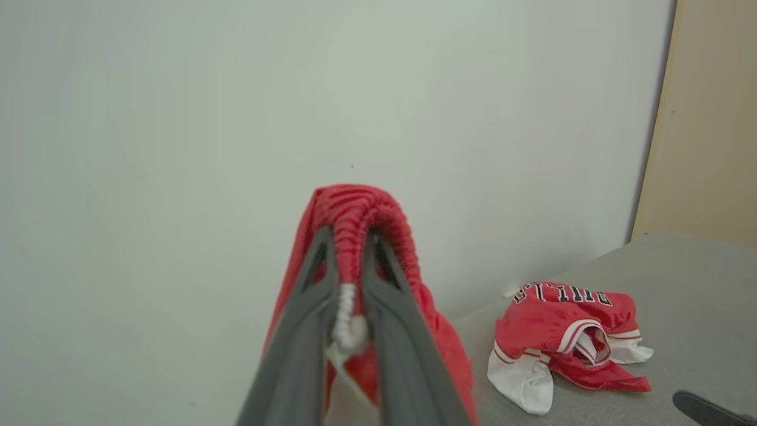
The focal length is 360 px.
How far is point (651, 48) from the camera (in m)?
1.27
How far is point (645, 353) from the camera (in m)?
0.49
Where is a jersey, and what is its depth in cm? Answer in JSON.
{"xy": [566, 333], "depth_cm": 46.5}
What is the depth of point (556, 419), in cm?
44.7
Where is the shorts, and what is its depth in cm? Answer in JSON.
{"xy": [351, 218], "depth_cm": 9.3}
